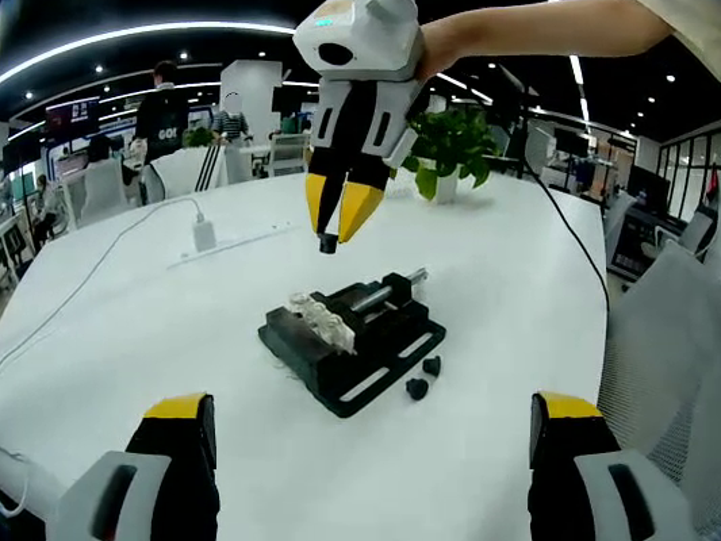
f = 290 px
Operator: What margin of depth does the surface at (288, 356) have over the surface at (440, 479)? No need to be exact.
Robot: about 8cm
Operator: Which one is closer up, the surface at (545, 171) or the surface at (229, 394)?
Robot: the surface at (229, 394)
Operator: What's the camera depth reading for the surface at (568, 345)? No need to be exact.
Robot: about 27cm
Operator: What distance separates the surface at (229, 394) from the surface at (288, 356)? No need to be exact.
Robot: about 6cm
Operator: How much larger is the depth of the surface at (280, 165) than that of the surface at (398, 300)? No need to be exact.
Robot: about 273cm
